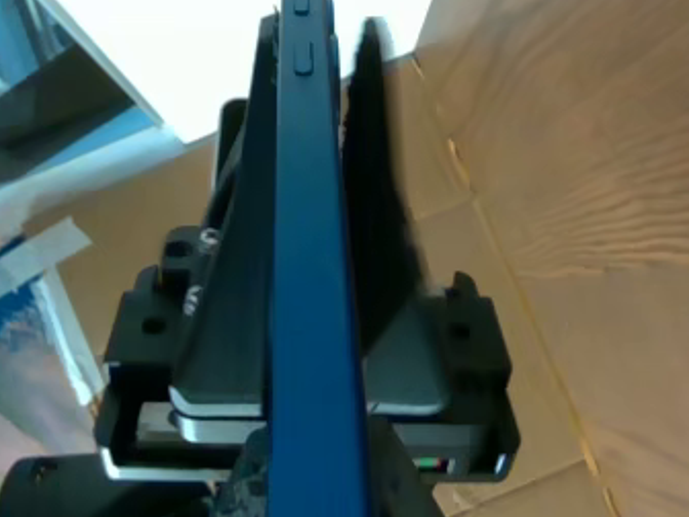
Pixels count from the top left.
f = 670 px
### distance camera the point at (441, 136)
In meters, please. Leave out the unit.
0.93

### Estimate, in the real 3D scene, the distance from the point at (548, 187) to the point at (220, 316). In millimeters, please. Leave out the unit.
603

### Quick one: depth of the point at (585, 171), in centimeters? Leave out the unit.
58

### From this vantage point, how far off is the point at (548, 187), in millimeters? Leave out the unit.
680

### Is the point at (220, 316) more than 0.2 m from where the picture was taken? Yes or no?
no

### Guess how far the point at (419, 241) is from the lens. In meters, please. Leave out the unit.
0.94

